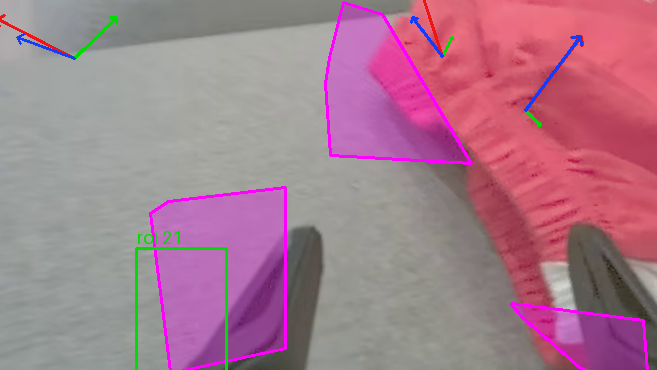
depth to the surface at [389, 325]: 16.8 cm
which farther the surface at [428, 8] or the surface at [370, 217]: The surface at [428, 8]
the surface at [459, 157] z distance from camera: 23.0 cm
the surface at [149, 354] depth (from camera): 16.2 cm
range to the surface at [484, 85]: 18.1 cm
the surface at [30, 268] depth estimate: 18.7 cm
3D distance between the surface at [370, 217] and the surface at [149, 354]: 7.7 cm
